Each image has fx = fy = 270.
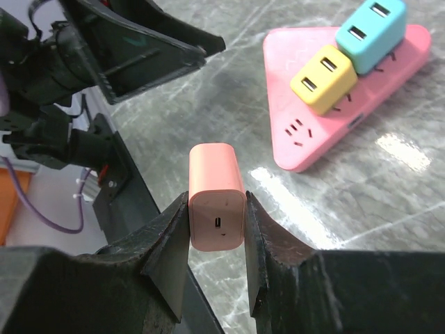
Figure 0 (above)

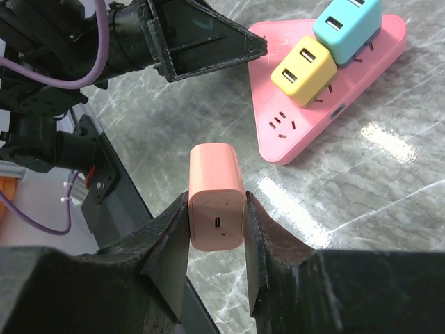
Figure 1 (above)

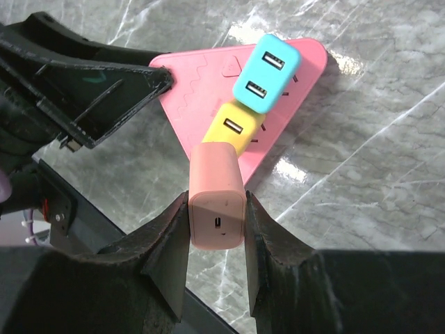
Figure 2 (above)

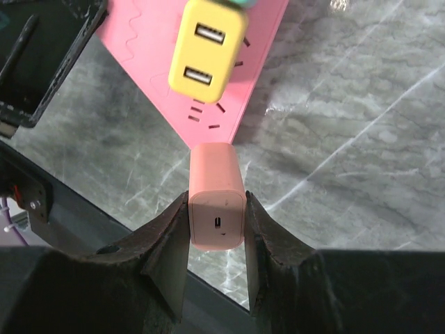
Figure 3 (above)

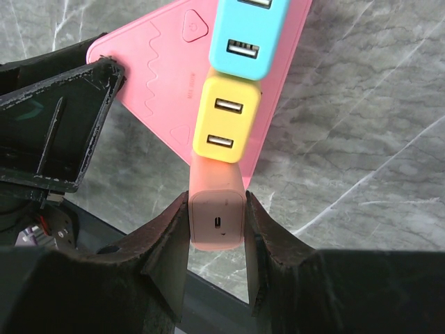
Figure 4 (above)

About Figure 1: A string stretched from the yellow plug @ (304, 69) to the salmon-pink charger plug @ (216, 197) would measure 120mm.
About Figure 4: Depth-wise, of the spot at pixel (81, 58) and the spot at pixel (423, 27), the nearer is the spot at pixel (423, 27).
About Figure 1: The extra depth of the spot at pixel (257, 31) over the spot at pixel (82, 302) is 228mm.
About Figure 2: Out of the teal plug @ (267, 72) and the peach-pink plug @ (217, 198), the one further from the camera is the teal plug.
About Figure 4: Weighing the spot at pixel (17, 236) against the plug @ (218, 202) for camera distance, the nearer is the plug @ (218, 202).
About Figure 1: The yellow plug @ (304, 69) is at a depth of 189mm.
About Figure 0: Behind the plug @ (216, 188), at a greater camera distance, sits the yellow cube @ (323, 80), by 66mm.
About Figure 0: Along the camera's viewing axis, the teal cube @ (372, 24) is 174mm out.
